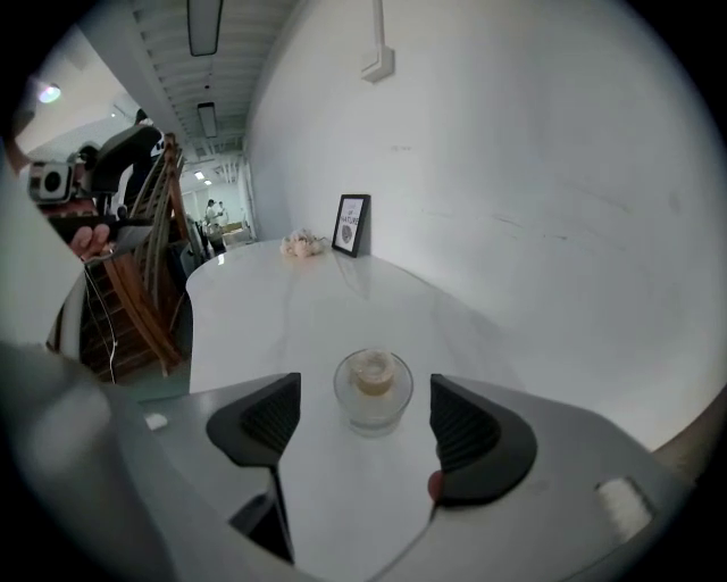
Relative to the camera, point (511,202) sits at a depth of 9.0 inches.
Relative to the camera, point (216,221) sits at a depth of 140.6 inches.
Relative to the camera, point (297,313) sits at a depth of 12.7 inches.
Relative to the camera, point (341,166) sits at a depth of 21.6 inches.
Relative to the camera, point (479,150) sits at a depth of 9.1 inches.
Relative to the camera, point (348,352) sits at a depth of 9.6 inches.
